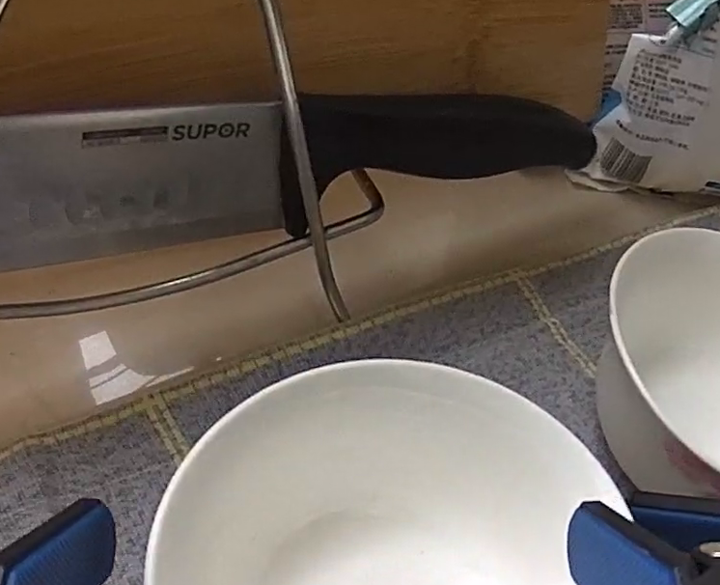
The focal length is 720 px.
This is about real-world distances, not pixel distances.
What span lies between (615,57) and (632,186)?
0.219 ft

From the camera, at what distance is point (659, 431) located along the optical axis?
0.184 m

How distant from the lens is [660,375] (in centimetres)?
24.9

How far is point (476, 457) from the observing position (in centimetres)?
18.2

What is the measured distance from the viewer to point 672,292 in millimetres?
240

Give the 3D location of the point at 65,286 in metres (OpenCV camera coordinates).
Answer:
(-0.106, -0.003, 0.244)

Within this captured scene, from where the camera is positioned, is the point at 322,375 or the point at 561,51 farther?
the point at 561,51

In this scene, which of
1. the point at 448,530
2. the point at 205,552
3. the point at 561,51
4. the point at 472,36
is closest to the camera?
the point at 205,552

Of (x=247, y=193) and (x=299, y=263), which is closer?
(x=247, y=193)

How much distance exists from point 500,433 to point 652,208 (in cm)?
20.7

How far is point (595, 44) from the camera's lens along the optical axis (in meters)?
0.269

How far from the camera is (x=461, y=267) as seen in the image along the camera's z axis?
0.281 meters

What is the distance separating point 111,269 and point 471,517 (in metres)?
0.154

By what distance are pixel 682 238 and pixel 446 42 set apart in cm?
10.5

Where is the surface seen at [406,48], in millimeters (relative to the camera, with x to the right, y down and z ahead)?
(15, -79, 222)

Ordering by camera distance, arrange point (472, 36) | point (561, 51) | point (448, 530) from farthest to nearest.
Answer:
point (561, 51), point (472, 36), point (448, 530)

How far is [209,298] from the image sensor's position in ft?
0.820

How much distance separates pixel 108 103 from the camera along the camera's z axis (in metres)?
0.173

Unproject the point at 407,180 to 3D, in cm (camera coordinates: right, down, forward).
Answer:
(2.1, -4.9, 31.4)

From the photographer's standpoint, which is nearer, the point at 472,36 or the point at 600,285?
the point at 472,36

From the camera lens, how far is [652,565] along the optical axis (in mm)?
101

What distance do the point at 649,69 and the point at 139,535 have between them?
278mm

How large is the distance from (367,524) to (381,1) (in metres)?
0.155
